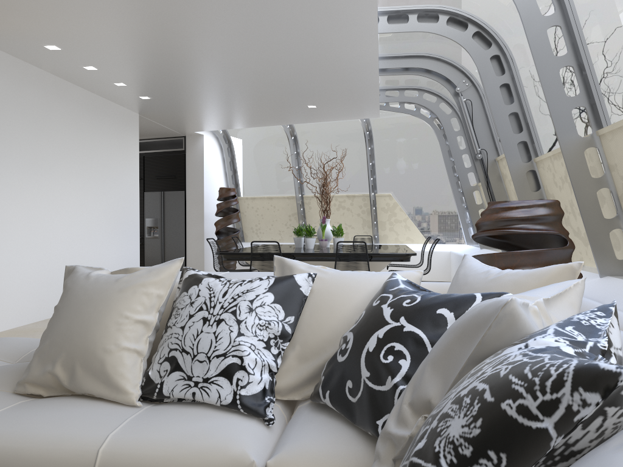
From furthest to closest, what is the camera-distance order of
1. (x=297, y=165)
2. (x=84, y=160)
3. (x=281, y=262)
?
(x=297, y=165), (x=84, y=160), (x=281, y=262)

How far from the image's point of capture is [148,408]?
1.80m

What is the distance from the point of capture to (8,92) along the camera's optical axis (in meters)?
5.68

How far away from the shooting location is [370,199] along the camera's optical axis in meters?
10.5

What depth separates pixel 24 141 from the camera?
5.93 meters

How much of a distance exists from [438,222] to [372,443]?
30.4 ft

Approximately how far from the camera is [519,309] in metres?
1.01

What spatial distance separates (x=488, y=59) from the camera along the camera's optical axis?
5.31m

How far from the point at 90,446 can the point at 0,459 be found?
26 cm

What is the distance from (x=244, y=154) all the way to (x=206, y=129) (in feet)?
4.98

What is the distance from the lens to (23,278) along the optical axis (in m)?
5.91

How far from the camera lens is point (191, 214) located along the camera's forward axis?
35.5 ft

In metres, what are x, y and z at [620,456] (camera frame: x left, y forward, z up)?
(-0.29, 0.50, -0.21)

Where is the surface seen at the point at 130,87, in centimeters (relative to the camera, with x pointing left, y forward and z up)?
(237, 707, 191)

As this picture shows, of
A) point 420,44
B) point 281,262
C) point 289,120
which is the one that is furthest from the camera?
point 289,120

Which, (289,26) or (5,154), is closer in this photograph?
(289,26)

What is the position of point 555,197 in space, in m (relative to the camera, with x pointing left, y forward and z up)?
(-2.24, 4.95, 0.33)

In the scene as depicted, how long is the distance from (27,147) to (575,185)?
18.0 feet

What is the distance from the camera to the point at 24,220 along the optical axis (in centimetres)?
593

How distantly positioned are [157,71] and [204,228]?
476cm

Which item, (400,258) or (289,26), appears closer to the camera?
(289,26)

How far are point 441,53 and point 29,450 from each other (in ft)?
20.6
